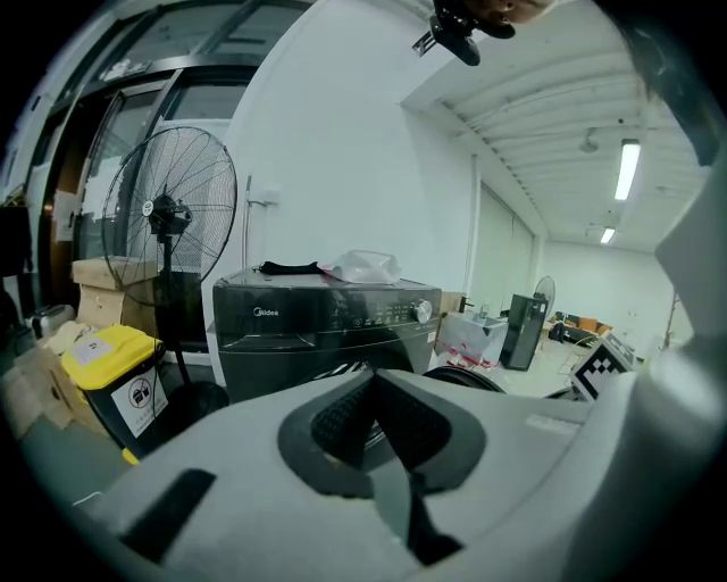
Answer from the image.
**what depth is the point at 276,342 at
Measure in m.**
0.31 m

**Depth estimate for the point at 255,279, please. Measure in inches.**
14 in

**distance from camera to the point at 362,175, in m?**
1.06 m

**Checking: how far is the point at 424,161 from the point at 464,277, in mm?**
1257 mm

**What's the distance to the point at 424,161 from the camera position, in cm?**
126 cm

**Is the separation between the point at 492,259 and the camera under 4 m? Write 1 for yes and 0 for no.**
1

